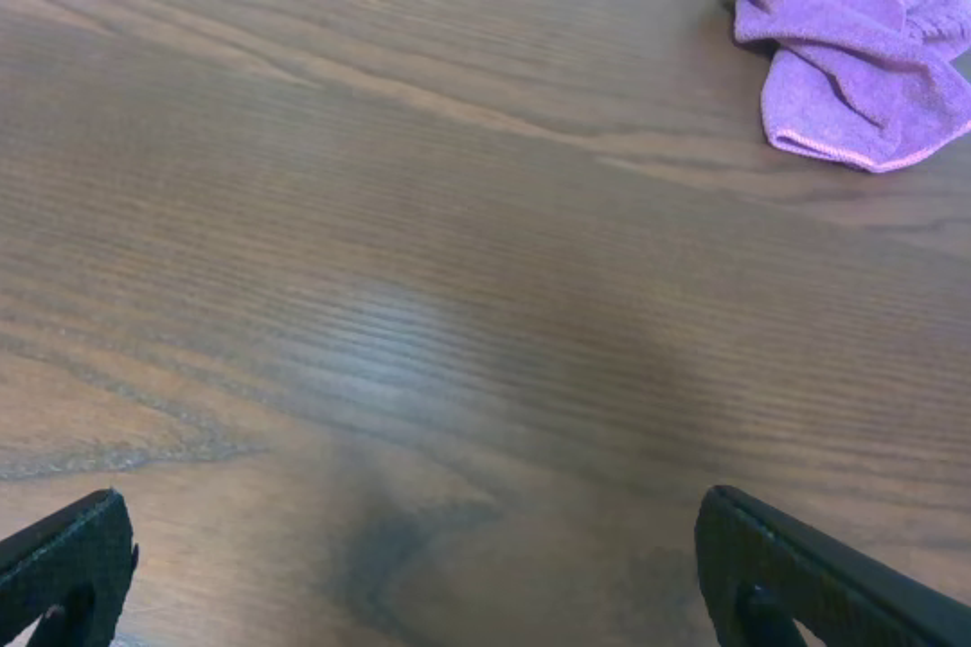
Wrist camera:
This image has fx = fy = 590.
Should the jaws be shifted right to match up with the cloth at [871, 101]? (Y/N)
Y
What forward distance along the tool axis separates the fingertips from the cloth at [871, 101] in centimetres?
Approximately 27.1 centimetres
